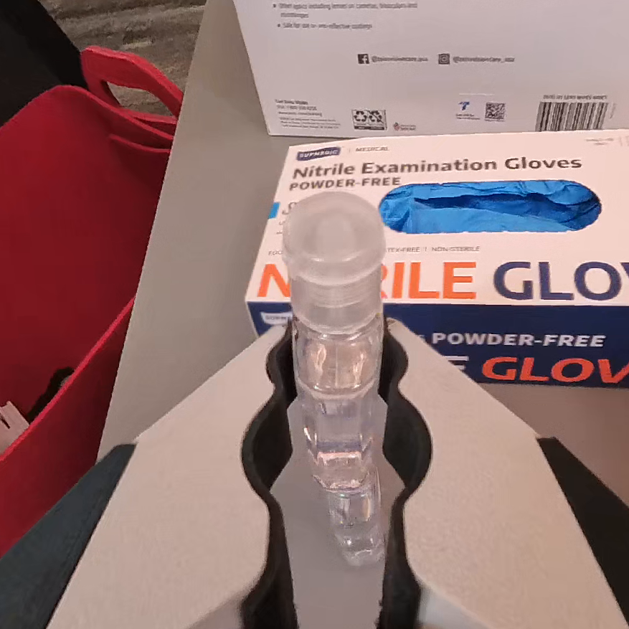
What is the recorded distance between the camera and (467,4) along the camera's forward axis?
13.01 inches

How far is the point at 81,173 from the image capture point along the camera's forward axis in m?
0.677

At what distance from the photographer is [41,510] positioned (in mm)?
379

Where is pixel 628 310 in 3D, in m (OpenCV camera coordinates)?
(0.126, 0.001, 0.226)

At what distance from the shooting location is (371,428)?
138 millimetres

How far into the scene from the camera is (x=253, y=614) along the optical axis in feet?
0.218

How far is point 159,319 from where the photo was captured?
13.63 inches

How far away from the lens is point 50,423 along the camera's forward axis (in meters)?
0.361

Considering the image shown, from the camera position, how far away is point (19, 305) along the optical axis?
65.6cm

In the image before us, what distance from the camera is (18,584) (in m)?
0.070
